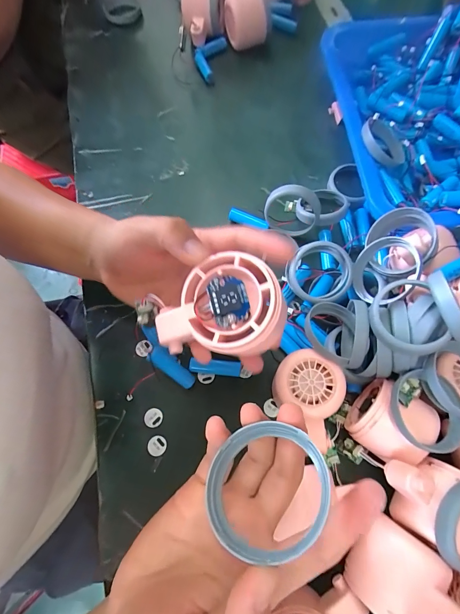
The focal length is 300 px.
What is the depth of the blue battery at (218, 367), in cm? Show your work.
Opposite edges: (189, 364), (241, 369)
Real size ≈ 5.1 cm
Size in pixels = √((241 - 189)² + (369 - 364)²) = 52 px
Distance from the camera = focal length · real size / size in pixels = 300 · 5.1 / 52 = 29.4 cm
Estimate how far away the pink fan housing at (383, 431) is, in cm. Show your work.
Opposite edges: (351, 407), (428, 454)
Real size ≈ 7.4 cm
Size in pixels = √((428 - 351)² + (454 - 407)²) = 90 px
Distance from the camera = focal length · real size / size in pixels = 300 · 7.4 / 90 = 24.7 cm
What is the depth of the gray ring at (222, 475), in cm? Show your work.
Opposite edges: (268, 420), (268, 566)
Real size ≈ 6.8 cm
Size in pixels = 566 - 420 = 146 px
Distance from the camera = focal length · real size / size in pixels = 300 · 6.8 / 146 = 14.0 cm
